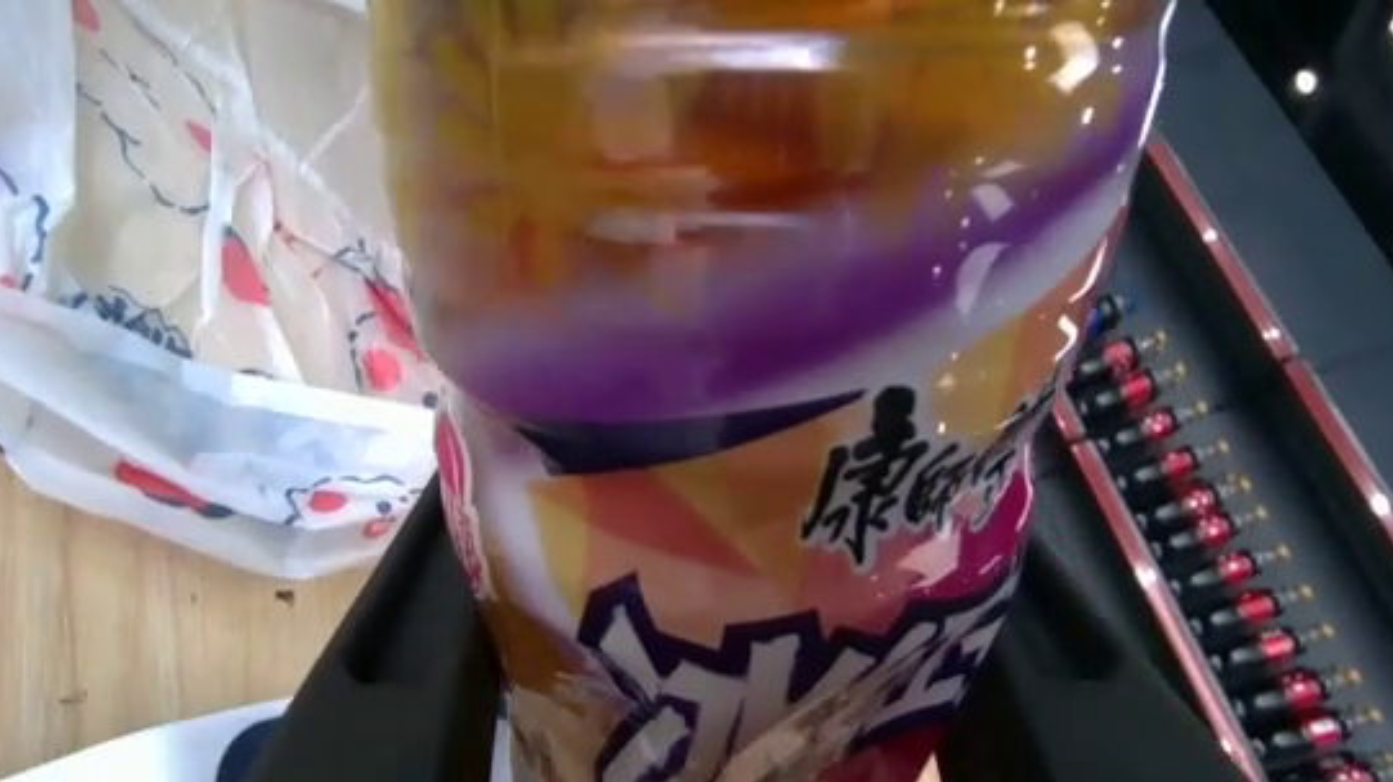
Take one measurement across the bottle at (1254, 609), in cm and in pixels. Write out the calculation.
Actual size: about 18.6 cm
Edge pixels: (1200, 636), (1299, 587)
Apparent size = sqrt((1299 - 1200)^2 + (636 - 587)^2) = 110 px
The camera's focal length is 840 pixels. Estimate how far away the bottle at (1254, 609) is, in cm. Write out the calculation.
Depth = focal length * actual size / apparent size = 840 * 18.6 / 110 = 142.0 cm
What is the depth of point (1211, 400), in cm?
156.8
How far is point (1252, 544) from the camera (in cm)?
149.3
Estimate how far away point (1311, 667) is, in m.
1.427
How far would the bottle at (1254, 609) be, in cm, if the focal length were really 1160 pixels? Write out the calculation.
Depth = focal length * actual size / apparent size = 1160 * 18.6 / 110 = 196.1 cm
